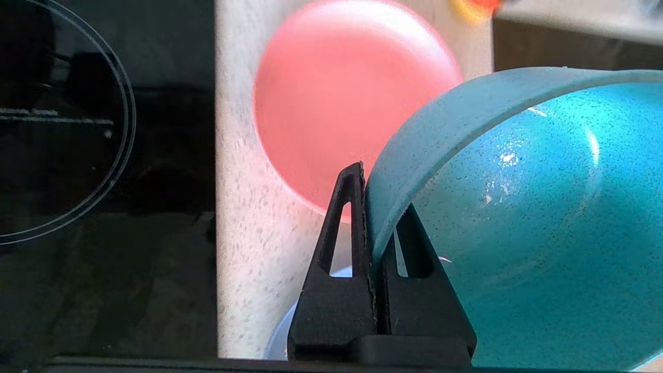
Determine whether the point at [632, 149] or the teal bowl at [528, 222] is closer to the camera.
the point at [632, 149]
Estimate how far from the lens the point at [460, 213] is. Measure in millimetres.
162 mm
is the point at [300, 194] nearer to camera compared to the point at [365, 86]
yes
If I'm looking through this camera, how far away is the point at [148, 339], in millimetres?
271 mm
